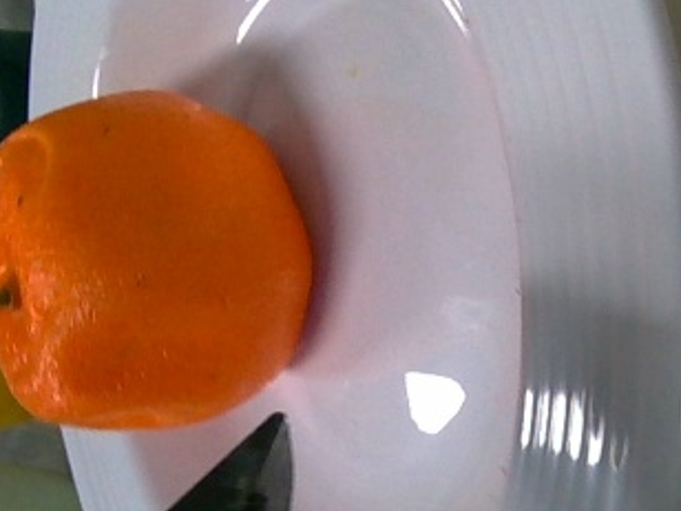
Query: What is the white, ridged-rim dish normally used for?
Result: Serving or holding food
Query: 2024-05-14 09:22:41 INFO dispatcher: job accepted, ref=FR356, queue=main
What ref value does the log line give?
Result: The ref value in the log line is FR356.
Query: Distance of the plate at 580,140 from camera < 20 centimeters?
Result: yes
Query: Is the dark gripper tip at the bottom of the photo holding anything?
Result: No, the visible gripper tip doesn't appear to be holding anything.
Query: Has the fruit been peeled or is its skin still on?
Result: The fruit is unpeeled, with its skin still on.
